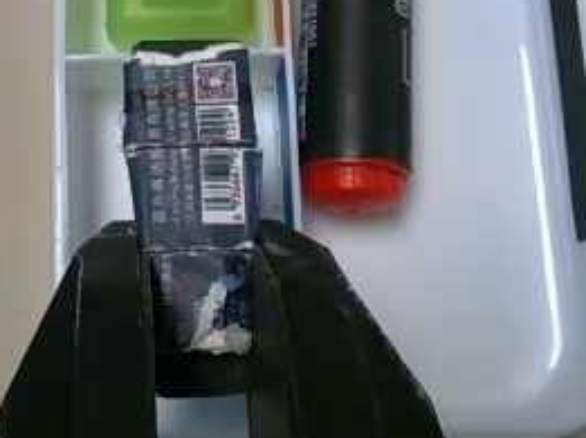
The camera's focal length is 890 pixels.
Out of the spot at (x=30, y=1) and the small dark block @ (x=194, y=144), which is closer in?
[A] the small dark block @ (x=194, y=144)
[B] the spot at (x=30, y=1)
A
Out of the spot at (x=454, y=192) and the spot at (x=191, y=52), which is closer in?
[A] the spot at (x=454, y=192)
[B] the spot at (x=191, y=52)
B
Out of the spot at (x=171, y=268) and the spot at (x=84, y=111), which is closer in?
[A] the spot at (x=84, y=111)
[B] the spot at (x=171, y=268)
B
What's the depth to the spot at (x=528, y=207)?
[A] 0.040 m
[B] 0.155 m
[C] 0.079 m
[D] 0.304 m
B
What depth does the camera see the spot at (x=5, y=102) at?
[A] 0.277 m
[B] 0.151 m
B
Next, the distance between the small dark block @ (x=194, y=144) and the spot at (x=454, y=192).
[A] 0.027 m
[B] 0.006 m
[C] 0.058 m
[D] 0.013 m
C
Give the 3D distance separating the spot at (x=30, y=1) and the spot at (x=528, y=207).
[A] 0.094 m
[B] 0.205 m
A
